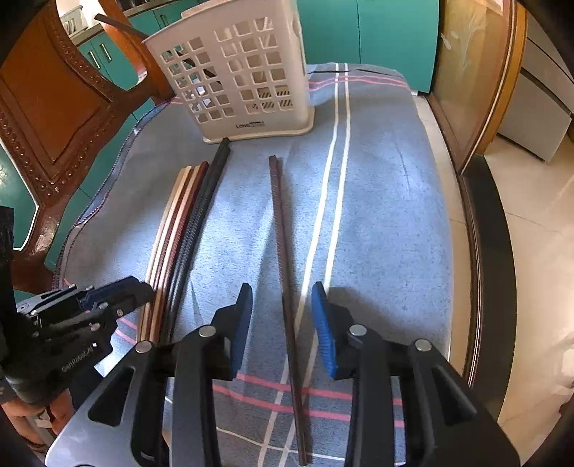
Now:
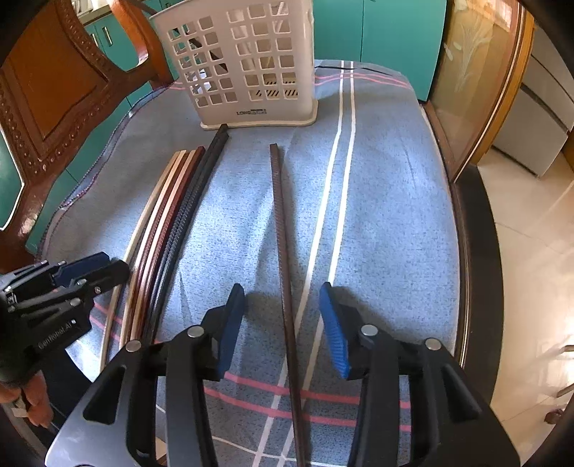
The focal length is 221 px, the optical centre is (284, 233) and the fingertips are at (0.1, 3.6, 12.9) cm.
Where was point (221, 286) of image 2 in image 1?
[228, 293]
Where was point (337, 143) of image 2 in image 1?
[332, 151]
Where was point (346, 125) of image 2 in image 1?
[341, 131]
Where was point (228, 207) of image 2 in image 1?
[232, 220]
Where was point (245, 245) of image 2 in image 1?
[249, 254]
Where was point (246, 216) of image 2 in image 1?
[249, 228]
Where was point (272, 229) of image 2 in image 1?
[272, 238]
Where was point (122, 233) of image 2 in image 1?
[136, 248]
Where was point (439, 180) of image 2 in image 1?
[434, 182]
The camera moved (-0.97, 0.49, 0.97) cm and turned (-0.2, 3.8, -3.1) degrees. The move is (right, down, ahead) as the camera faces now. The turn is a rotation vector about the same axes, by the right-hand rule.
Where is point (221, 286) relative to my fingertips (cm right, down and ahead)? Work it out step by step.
Match in image 1: (228, 293)
Lens distortion: small
Corrected for the turn = (228, 293) rotated by (0.2, -3.8, 3.1) degrees = (209, 290)
Parallax in x = 209 - 221 = -12 px
Pixels from centre = 209 - 284 = -75 px
Depth = (focal length × move right - pixels from centre × move ahead) / parallax = (221 × (-0.97) - (-75) × 0.97) / (-12) = (-214.37 - (-72.75)) / (-12) = -141.62 / (-12) = 11.8 cm
Right of the camera ≈ -3.5 cm
Down from the camera ≈ 2.9 cm
Offset = (right, down, depth) - fingertips = (-3.5, 2.9, 11.8) - (0.1, 3.6, 12.9) = (-3.6, -0.7, -1.1) cm
Between the fingers? maybe
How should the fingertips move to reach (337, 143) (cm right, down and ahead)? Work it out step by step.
Match in image 1: (332, 151)
Lens distortion: small
Corrected for the turn = (332, 151) rotated by (0.2, -3.8, 3.1) degrees = (321, 153)
Parallax in x = 321 - 337 = -16 px
Pixels from centre = 321 - 284 = 37 px
Depth = (focal length × move right - pixels from centre × move ahead) / parallax = (221 × (-0.97) - 37 × 0.97) / (-16) = (-214.37 - 35.89) / (-16) = -250.26 / (-16) = 15.6 cm
Right of the camera ≈ 4.0 cm
Down from the camera ≈ -6.9 cm
Offset = (right, down, depth) - fingertips = (4.0, -6.9, 15.6) - (0.1, 3.6, 12.9) = (3.9, -10.5, 2.7) cm
Between the fingers? no
